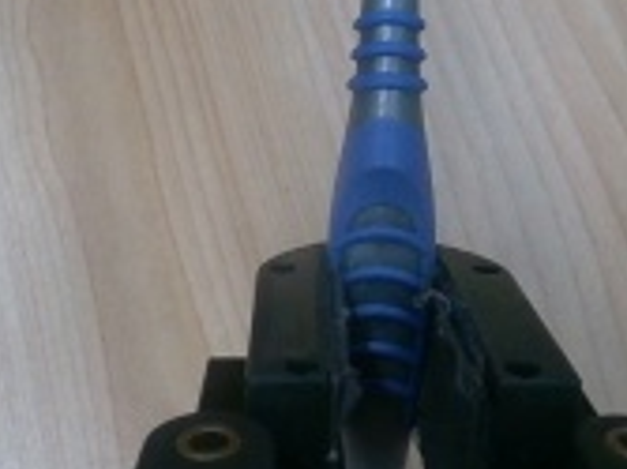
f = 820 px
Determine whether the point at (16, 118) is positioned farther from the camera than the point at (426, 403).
yes
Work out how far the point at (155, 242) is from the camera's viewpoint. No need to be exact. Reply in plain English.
Somewhere near 18 centimeters.
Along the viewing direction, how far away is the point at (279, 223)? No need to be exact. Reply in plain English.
It's 18 centimeters away.
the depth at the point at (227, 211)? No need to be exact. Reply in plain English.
Approximately 18 centimeters.
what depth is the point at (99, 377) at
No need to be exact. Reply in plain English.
Its depth is about 17 centimeters.
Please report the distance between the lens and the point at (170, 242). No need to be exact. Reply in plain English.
Somewhere near 18 centimeters.
